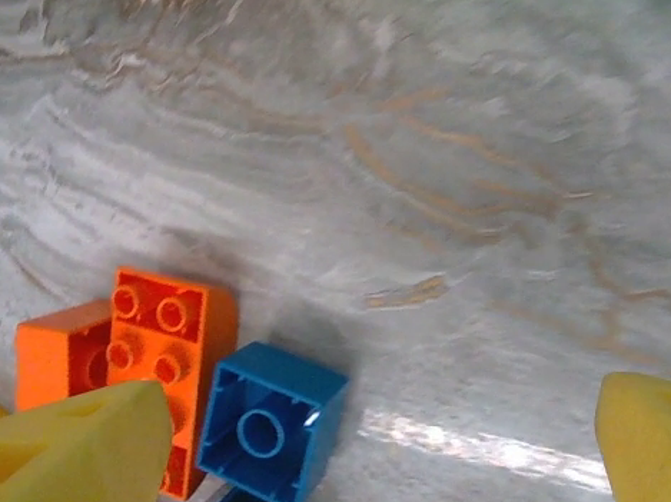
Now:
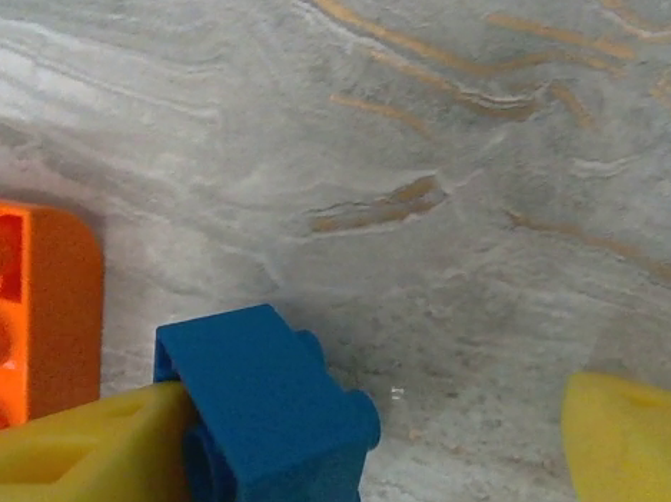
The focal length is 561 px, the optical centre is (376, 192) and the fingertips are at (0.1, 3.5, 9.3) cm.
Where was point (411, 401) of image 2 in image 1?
[428, 421]
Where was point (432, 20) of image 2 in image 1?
[441, 183]
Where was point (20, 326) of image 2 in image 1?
[196, 357]
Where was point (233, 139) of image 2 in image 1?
[321, 248]
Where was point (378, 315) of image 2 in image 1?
[408, 362]
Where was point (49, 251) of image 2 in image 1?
[215, 312]
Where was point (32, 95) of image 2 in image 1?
[202, 216]
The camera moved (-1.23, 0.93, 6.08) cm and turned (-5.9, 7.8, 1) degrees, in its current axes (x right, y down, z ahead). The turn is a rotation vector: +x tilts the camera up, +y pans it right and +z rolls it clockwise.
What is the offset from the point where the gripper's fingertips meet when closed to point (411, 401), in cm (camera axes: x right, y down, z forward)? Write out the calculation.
Same point in image 1: (428, 421)
Lens distortion: small
Corrected for the turn = (428, 421) rotated by (5.9, -7.8, -1) degrees = (354, 355)
Shift in x = 354 - 411 = -57 px
Pixels from centre = 354 - 376 = -22 px
Depth = (focal length × move right - pixels from centre × move ahead) / shift = (561 × (-1.23) - (-22) × 6.08) / (-57) = (-690.03 - (-133.76)) / (-57) = -556.27 / (-57) = 9.8 cm
Right of the camera = (x - centre x) × depth / focal length = (411 - 376) × 9.8 / 561 = 0.6 cm
Down from the camera = (y - centre y) × depth / focal length = (401 - 192) × 9.8 / 561 = 3.7 cm
From the fingertips = (right, down, depth) - fingertips = (0.6, 3.7, 9.8) - (0.1, 3.5, 9.3) = (0.5, 0.2, 0.5) cm
Would closing now pinch that exact spot? yes
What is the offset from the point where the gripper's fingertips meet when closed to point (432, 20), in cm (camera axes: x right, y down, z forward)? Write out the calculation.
Same point in image 1: (441, 183)
Lens distortion: small
Corrected for the turn = (441, 183) rotated by (5.9, -7.8, -1) degrees = (364, 125)
Shift in y = 125 - 20 = 105 px
Pixels from centre = 125 - 192 = -67 px
Depth = (focal length × move down - pixels from centre × move ahead) / shift = (561 × 0.93 - (-67) × 6.08) / 105 = (521.73 - (-407.36)) / 105 = 929.09 / 105 = 8.8 cm
Right of the camera = (x - centre x) × depth / focal length = (432 - 376) × 8.8 / 561 = 0.9 cm
Down from the camera = (y - centre y) × depth / focal length = (20 - 192) × 8.8 / 561 = -2.7 cm
From the fingertips = (right, down, depth) - fingertips = (0.9, -2.7, 8.8) - (0.1, 3.5, 9.3) = (0.8, -6.2, -0.5) cm
Would closing now pinch that exact spot? no
